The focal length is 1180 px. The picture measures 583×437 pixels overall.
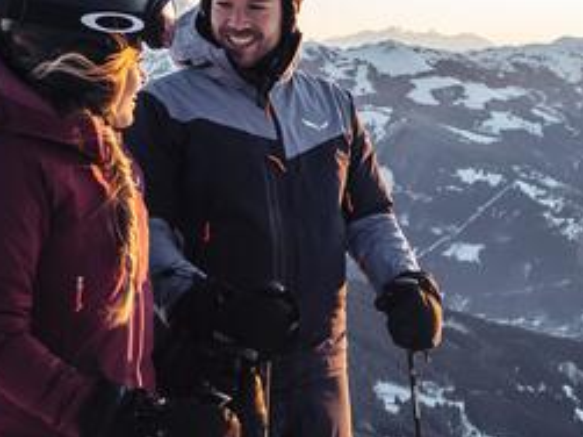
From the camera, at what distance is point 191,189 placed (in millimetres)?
4953

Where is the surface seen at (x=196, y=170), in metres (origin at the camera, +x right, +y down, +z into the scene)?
(-0.36, -0.19, 4.94)

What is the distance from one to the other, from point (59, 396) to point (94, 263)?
0.52 metres

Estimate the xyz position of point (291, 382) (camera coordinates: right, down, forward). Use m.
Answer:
(0.01, 0.67, 4.95)

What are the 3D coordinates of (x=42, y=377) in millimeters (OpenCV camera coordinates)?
(-751, 499, 3912)

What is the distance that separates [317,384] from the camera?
4.98 meters

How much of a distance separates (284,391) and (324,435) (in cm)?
26

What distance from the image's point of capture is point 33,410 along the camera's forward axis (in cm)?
390

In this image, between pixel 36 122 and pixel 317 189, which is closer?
pixel 36 122

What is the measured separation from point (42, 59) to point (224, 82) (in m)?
1.01

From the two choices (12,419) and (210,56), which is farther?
(210,56)

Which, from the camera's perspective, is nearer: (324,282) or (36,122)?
(36,122)

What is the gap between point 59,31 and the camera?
13.9ft

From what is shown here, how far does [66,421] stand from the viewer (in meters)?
3.91

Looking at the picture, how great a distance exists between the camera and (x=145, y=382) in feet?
15.1

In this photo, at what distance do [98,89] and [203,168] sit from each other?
2.47 ft

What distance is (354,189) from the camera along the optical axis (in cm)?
552

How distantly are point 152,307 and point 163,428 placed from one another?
2.20 feet

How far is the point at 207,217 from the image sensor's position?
496cm

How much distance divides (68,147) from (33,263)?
446 mm

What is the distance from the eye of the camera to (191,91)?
5.02m
